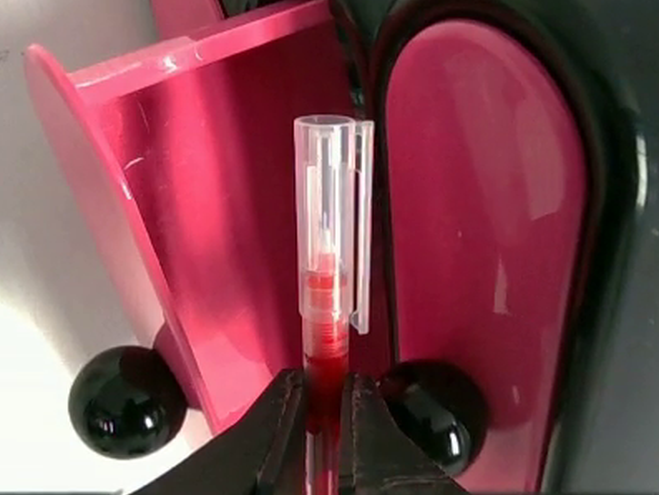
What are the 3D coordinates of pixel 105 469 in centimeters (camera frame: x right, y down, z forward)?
(-10.6, 10.5, 30.1)

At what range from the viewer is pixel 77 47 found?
222 millimetres

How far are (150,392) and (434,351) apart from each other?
74mm

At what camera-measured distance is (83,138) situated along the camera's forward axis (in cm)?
12.8

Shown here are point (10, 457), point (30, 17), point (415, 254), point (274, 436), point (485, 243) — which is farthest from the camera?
point (10, 457)

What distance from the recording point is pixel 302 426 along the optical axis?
0.116 meters

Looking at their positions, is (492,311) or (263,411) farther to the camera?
(492,311)

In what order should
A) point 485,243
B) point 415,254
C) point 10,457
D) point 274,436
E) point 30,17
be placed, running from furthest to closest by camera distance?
point 10,457 → point 30,17 → point 415,254 → point 485,243 → point 274,436

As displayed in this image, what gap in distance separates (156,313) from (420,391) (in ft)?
0.209

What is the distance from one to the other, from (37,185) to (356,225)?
14.5 cm

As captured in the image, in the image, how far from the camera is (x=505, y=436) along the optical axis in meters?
0.151

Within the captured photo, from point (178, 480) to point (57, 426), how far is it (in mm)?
222

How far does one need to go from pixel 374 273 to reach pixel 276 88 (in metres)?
0.053

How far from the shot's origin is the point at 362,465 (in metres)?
0.087

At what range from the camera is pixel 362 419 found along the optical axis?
108 mm

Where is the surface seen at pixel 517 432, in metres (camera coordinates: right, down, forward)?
(0.044, 0.043, 0.147)

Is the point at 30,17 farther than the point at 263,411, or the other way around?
the point at 30,17

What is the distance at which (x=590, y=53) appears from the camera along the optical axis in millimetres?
101

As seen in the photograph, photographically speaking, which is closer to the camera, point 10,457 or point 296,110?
point 296,110

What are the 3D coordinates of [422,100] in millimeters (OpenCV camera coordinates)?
(18, -28, 129)

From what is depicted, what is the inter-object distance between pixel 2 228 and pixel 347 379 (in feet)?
0.512

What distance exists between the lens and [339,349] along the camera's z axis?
13.8 cm

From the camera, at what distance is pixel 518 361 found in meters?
0.137
